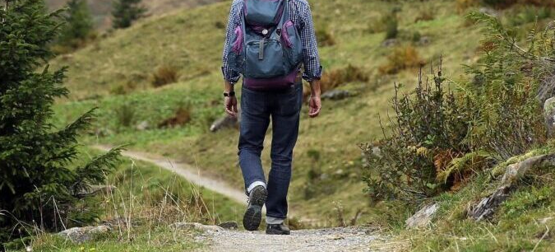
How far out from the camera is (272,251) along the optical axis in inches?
476

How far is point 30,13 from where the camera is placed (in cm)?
1641

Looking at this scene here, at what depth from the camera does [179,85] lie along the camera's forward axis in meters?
55.4

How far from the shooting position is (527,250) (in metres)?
8.89

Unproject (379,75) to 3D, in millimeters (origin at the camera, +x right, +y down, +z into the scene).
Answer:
(2462, -1221, 40739)

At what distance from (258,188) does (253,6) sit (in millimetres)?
1538

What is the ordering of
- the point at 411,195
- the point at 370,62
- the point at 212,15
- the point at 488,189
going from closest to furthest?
the point at 488,189
the point at 411,195
the point at 370,62
the point at 212,15

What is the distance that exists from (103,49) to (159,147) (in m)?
33.8

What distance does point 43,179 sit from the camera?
15696mm

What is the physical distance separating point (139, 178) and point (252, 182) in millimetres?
19093

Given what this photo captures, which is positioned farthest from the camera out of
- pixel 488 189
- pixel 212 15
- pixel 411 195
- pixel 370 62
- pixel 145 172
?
pixel 212 15

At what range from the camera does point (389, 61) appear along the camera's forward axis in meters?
41.8

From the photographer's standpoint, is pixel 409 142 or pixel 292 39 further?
pixel 409 142

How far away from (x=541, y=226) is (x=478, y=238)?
553 millimetres

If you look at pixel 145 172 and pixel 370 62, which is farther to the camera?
pixel 370 62

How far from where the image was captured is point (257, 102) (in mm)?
13789

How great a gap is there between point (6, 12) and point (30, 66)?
1.88 ft

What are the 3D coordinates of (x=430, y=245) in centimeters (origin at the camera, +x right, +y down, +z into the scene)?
(95, 74, 1050)

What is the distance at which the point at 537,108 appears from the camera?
1446cm

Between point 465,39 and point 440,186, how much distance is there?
26.5m

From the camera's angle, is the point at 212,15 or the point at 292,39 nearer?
the point at 292,39

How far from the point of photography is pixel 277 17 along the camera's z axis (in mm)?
13067

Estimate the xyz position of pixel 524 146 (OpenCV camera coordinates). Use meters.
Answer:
(1.94, 0.16, 13.20)
